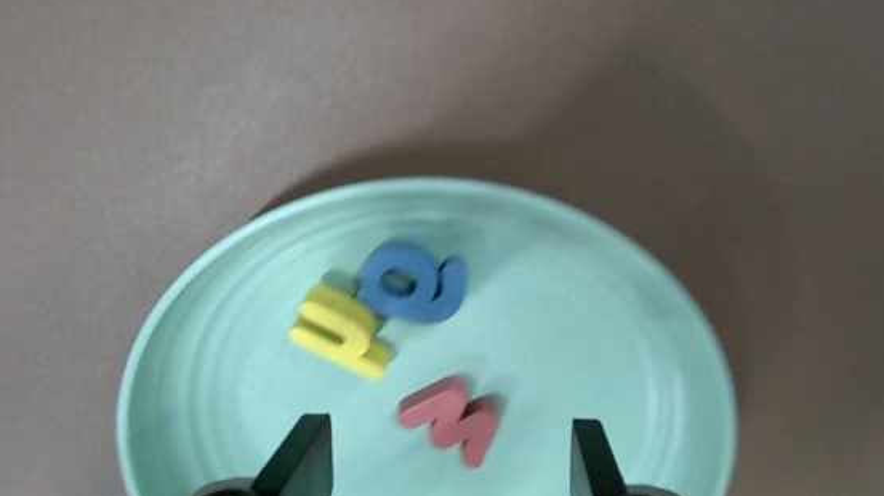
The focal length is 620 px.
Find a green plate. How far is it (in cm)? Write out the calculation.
Pixel: (572, 327)
Endpoints: (120, 395), (732, 390)
Size in the image = √((732 - 120)² + (395 - 390)²) = 612 px
Physical size ≈ 18.9 cm
Distance = focal length × physical size / size in the image = 620 × 18.9 / 612 = 19.1 cm
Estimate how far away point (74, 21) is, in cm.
17.6
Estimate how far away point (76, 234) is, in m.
0.20
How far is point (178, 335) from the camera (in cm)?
19.4
